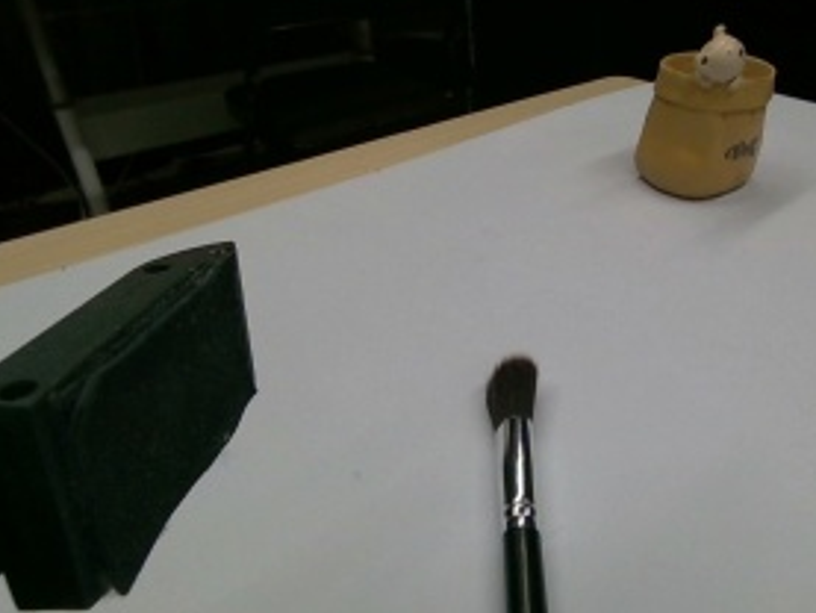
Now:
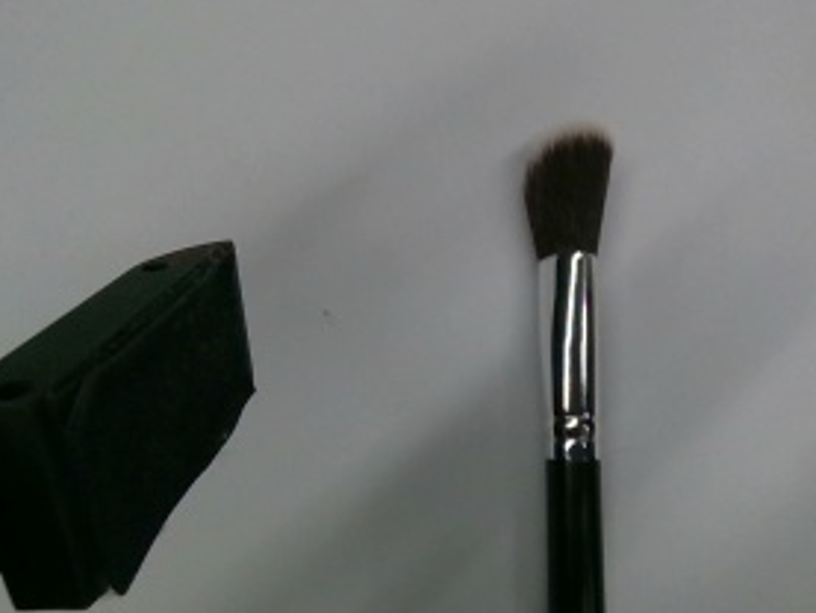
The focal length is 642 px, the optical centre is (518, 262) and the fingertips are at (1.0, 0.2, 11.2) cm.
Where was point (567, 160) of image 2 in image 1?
[507, 370]
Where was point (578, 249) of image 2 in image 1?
[519, 415]
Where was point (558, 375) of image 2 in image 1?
[508, 482]
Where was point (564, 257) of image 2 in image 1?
[509, 420]
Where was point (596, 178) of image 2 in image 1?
[527, 379]
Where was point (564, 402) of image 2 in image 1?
[513, 497]
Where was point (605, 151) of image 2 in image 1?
[532, 368]
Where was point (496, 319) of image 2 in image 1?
[467, 467]
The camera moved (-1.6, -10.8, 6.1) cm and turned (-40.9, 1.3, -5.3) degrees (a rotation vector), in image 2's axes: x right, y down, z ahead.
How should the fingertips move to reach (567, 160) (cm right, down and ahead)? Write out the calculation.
Same point in image 1: (507, 370)
Lens distortion: small
Without the rotation = (507, 370) rotated by (40.9, -1.3, 5.3) degrees = (502, -131)
Shift in y = -131 - 160 = -291 px
Pixels from centre = -131 - 262 = -393 px
Depth = (focal length * move down - pixels from centre * move ahead) / shift = (642 * (-10.8) - (-393) * 6.1) / (-291) = (-6933.6 - (-2397.3)) / (-291) = -4536.3 / (-291) = 15.6 cm
Right of the camera = (x - centre x) * depth / focal length = (567 - 518) * 15.6 / 642 = 1.2 cm
Down from the camera = (y - centre y) * depth / focal length = (160 - 262) * 15.6 / 642 = -2.5 cm
Offset = (right, down, depth) - fingertips = (1.2, -2.5, 15.6) - (1.0, 0.2, 11.2) = (0.2, -2.7, 4.4) cm
Would closing now pinch that exact spot? no
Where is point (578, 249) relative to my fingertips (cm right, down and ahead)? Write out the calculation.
Same point in image 1: (519, 415)
Lens distortion: small
Without the rotation = (519, 415) rotated by (40.9, -1.3, 5.3) degrees = (511, -73)
Shift in y = -73 - 249 = -322 px
Pixels from centre = -73 - 262 = -335 px
Depth = (focal length * move down - pixels from centre * move ahead) / shift = (642 * (-10.8) - (-335) * 6.1) / (-322) = (-6933.6 - (-2043.5)) / (-322) = -4890.1 / (-322) = 15.2 cm
Right of the camera = (x - centre x) * depth / focal length = (578 - 518) * 15.2 / 642 = 1.4 cm
Down from the camera = (y - centre y) * depth / focal length = (249 - 262) * 15.2 / 642 = -0.3 cm
Offset = (right, down, depth) - fingertips = (1.4, -0.3, 15.2) - (1.0, 0.2, 11.2) = (0.4, -0.5, 4.0) cm
Would closing now pinch that exact spot? no
